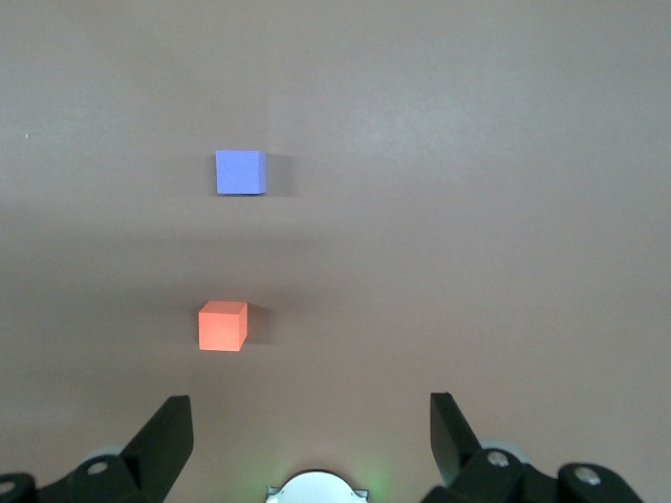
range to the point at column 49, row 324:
68.1 cm
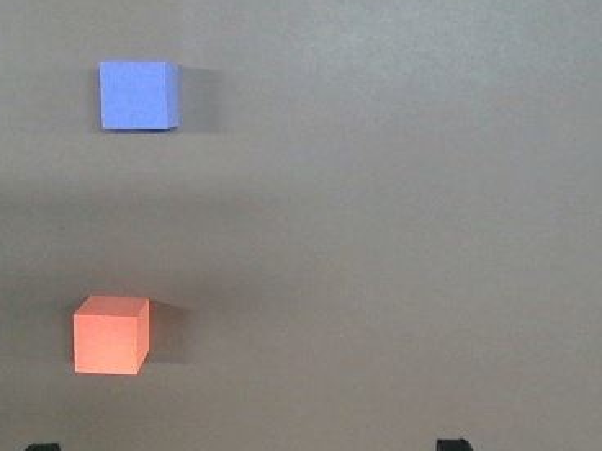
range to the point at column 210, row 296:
66.7 cm
